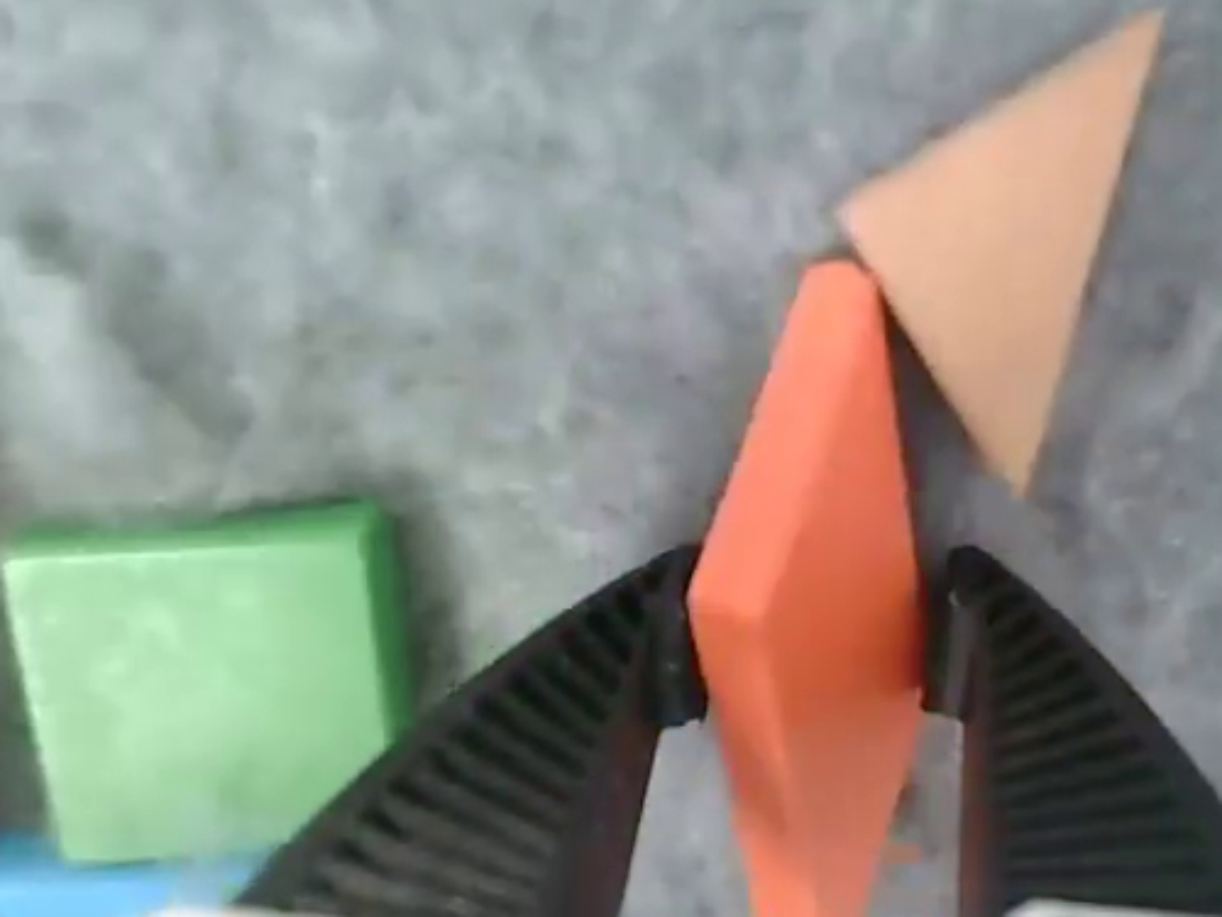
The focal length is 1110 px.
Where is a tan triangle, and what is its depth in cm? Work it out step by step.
Position in the image: (1000, 267)
Opposite edges: (861, 187), (1096, 255)
Size in the image = sqrt((1096 - 861)**2 + (255 - 187)**2) = 245 px
True size ~ 2.3 cm
Distance from the camera = focal length * true size / size in the image = 1110 * 2.3 / 245 = 10.4 cm
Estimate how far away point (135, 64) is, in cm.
10.3
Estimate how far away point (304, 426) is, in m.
0.113
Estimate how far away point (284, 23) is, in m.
0.103
